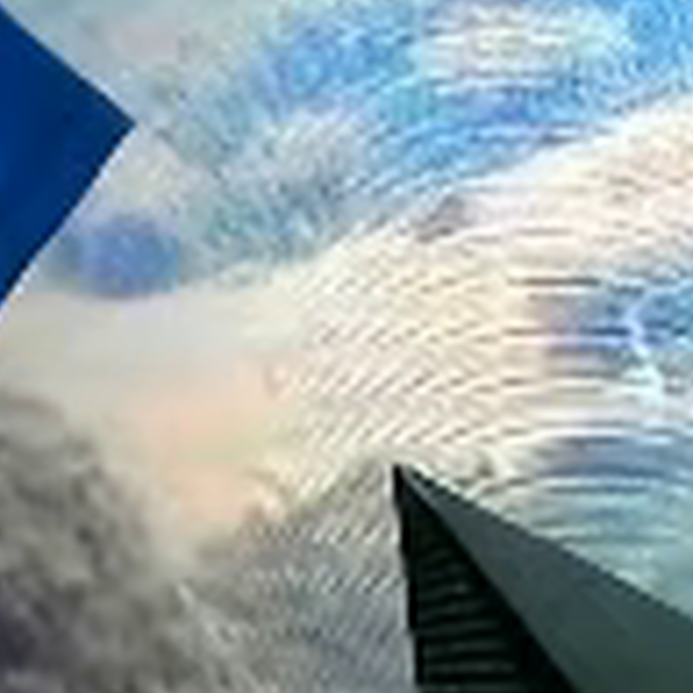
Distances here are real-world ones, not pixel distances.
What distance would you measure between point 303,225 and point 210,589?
5.3 cm

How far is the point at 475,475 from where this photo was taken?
0.223 metres

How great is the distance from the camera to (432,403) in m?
0.224

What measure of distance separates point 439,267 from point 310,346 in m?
0.021

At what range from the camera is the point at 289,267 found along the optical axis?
0.753 feet

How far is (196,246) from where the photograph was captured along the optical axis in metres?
0.233

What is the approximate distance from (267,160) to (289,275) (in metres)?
0.016

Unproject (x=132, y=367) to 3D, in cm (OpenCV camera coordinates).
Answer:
(-3.1, 0.3, 23.5)

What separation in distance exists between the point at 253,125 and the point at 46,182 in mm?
33

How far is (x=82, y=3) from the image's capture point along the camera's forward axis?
23.7cm

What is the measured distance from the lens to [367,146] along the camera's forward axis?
0.227 metres

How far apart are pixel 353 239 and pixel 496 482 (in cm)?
3.8

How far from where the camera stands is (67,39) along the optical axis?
0.785 ft

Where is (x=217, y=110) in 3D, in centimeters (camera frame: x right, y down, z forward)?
(-1.8, -3.4, 23.2)

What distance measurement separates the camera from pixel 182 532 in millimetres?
232

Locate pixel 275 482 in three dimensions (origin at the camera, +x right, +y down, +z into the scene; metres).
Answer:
(-0.010, 0.019, 0.229)

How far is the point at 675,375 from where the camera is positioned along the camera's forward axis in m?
0.218
